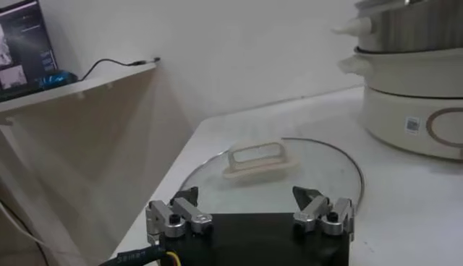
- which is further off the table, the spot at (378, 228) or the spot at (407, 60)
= spot at (407, 60)
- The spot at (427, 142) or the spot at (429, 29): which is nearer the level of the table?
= spot at (427, 142)
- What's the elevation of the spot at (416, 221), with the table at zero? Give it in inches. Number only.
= 0
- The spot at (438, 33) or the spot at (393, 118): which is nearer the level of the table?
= spot at (393, 118)
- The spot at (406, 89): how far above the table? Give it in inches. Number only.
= 4
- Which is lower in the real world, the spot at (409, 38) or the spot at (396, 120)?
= spot at (396, 120)
